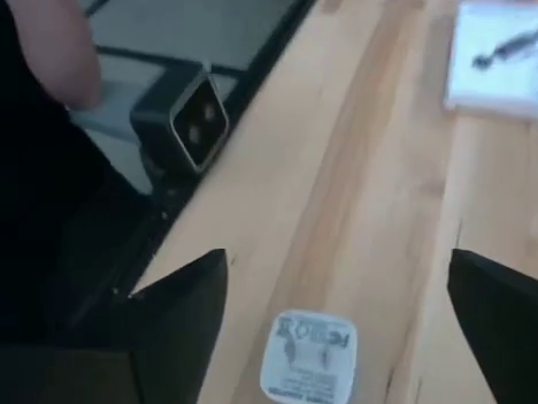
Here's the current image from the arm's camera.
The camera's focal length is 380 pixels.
required lateral move for the small white cube - left
the small white cube offset from the jaw tips along pointing direction - 1.1 cm
